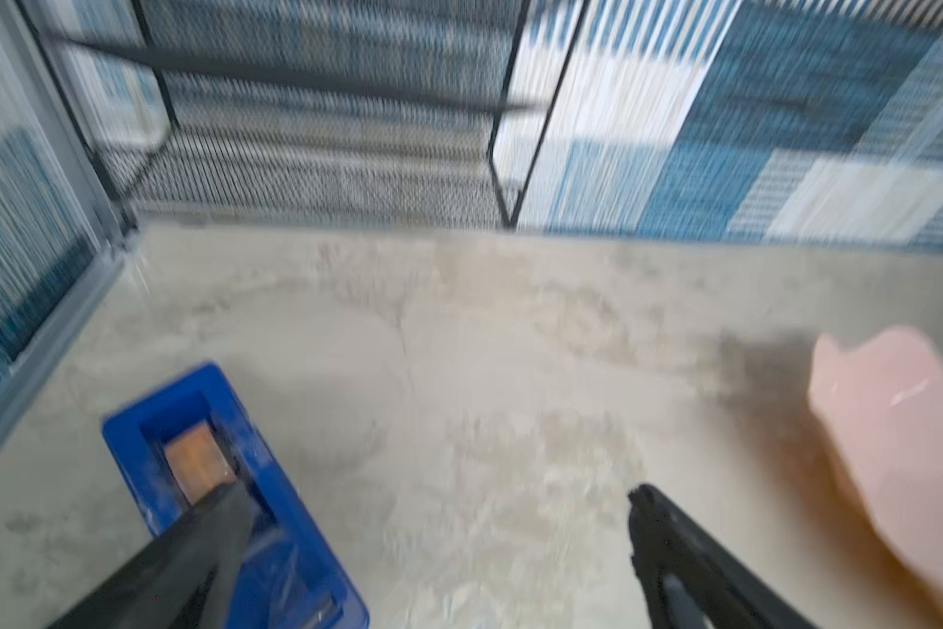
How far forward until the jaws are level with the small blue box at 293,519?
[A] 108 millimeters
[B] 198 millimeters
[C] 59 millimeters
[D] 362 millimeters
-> C
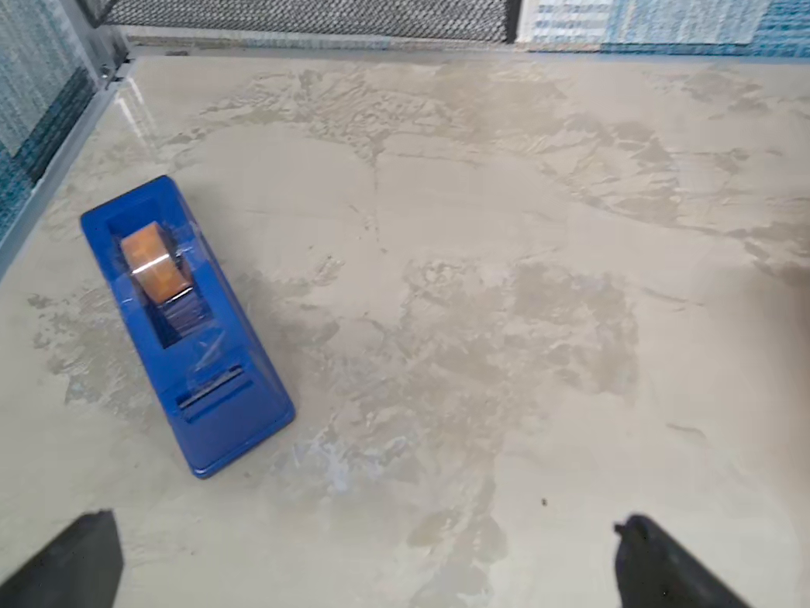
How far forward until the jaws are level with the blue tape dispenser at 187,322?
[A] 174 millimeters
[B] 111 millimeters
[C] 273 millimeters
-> A
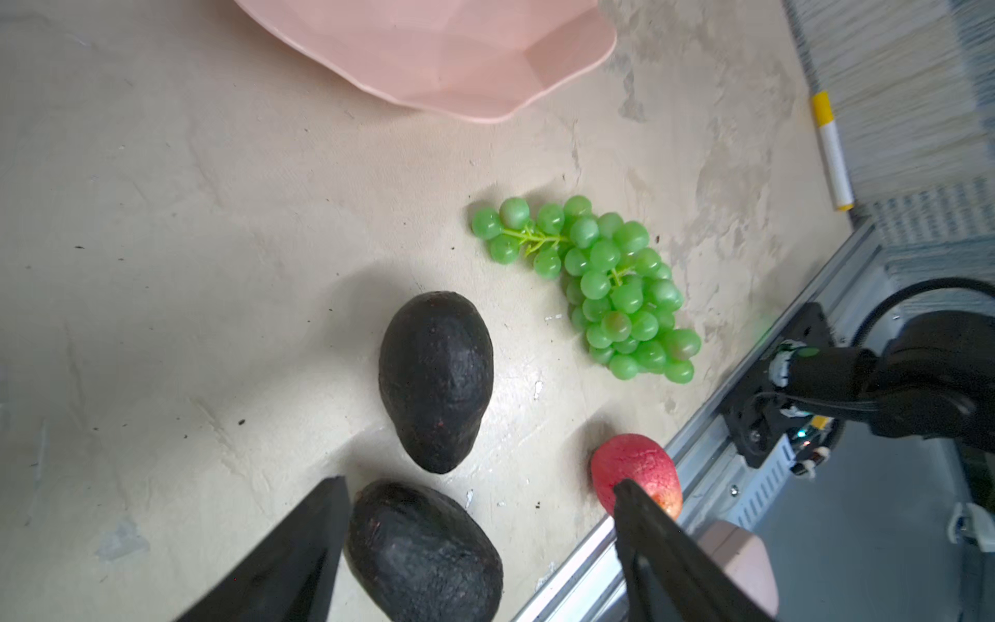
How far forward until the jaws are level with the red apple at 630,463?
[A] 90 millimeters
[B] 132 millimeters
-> A
